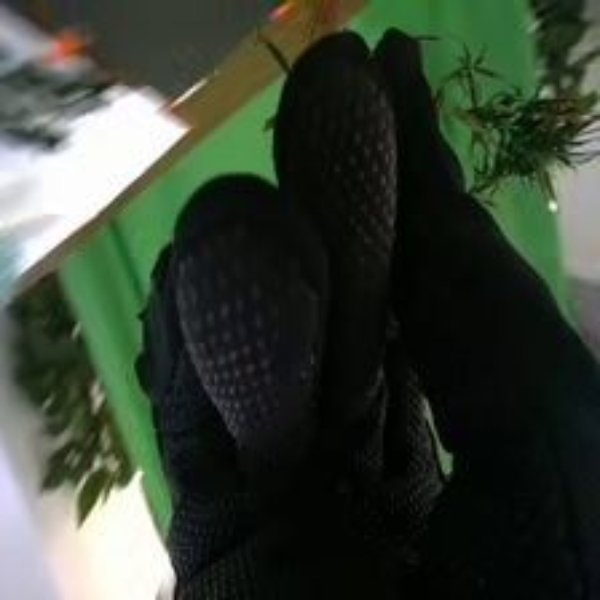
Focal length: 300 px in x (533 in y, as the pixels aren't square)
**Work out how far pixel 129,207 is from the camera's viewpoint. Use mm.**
~1293 millimetres

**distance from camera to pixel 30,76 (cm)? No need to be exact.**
~17 centimetres

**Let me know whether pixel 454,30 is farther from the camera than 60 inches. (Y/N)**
N

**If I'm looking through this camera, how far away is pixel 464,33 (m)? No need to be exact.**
~1.19 metres

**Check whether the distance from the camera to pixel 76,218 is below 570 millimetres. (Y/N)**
Y

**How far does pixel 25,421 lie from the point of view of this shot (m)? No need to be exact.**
~2.50 metres

